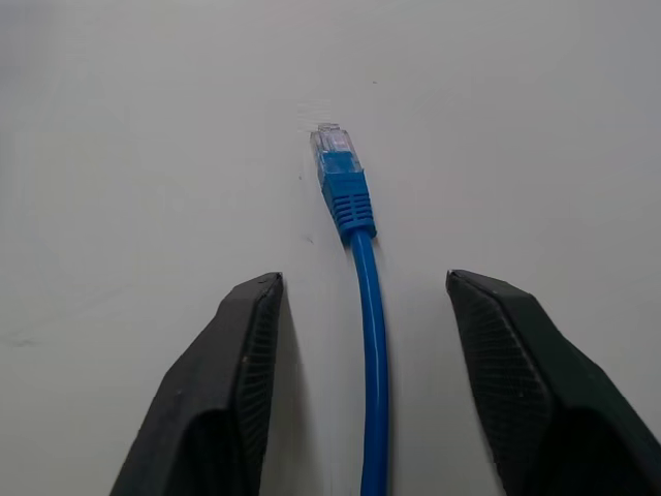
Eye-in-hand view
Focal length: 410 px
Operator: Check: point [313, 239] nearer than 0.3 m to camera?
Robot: yep
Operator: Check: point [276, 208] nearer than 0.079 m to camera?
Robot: nope
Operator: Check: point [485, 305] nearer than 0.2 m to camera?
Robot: yep
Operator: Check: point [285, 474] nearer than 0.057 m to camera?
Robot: nope
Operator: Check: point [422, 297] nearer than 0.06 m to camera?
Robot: nope
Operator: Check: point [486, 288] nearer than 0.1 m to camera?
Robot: yep
